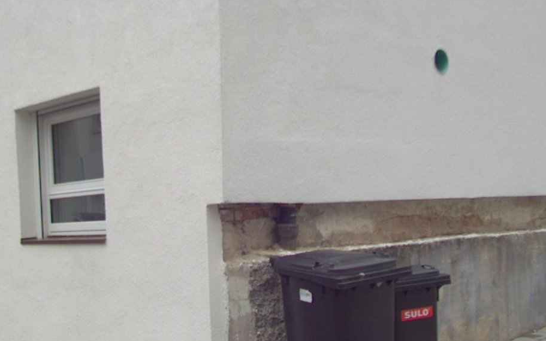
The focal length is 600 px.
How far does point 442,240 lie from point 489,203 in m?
1.17

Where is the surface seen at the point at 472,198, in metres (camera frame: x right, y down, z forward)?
(1.75, 0.26, 5.68)

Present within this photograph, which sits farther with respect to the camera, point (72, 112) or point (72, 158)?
point (72, 158)

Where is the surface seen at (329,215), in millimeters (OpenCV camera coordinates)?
(404, 325, 4471)

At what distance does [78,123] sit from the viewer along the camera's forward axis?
5629 mm

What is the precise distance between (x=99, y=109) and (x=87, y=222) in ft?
4.18

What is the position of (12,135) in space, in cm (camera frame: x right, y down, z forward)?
(-225, -31, 495)

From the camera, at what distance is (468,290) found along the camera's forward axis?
5466 mm

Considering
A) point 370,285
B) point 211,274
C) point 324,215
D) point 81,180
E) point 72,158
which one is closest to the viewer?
point 370,285

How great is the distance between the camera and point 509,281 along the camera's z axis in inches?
233

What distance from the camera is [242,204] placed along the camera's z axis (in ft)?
13.0

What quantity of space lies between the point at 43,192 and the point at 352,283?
3150 millimetres

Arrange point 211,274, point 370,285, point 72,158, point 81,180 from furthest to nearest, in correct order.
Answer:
1. point 72,158
2. point 81,180
3. point 211,274
4. point 370,285

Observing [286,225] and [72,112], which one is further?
[72,112]

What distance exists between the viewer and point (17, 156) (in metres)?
4.97

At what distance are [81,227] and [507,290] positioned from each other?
4.03 m

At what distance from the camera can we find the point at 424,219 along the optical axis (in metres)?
5.26

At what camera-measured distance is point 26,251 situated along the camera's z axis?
189 inches

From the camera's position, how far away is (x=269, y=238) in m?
4.10

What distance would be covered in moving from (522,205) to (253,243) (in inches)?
134

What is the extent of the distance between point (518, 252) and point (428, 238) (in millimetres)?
1319

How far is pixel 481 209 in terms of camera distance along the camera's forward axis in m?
5.77

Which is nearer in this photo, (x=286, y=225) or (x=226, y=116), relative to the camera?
(x=226, y=116)
